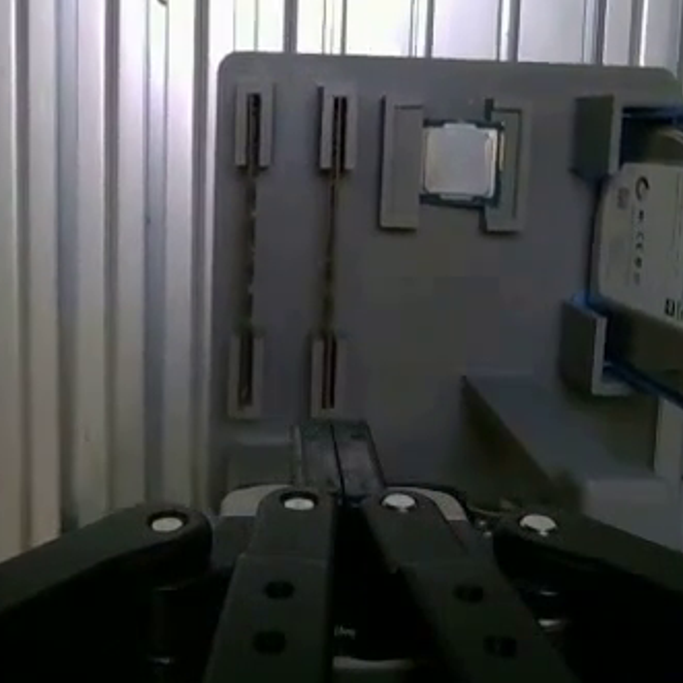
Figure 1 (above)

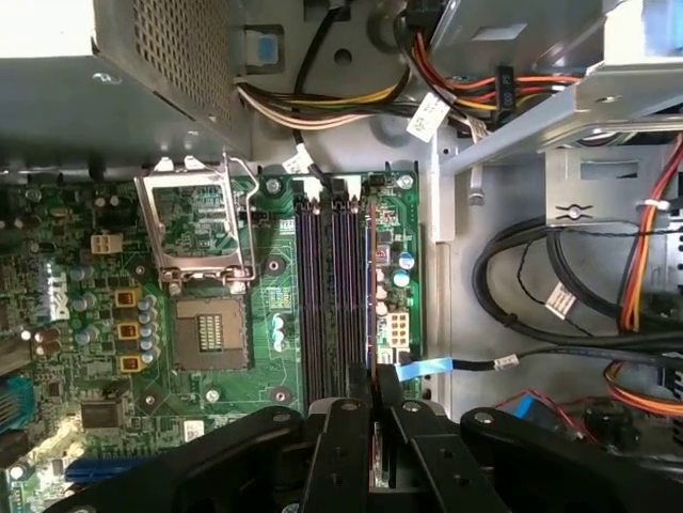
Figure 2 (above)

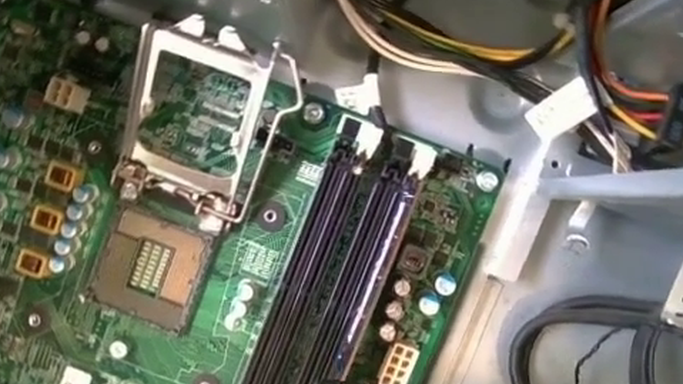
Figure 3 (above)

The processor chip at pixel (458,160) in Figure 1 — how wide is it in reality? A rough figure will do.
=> About 0.03 m
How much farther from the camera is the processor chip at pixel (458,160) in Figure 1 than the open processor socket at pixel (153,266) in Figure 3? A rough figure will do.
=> 0.13 m
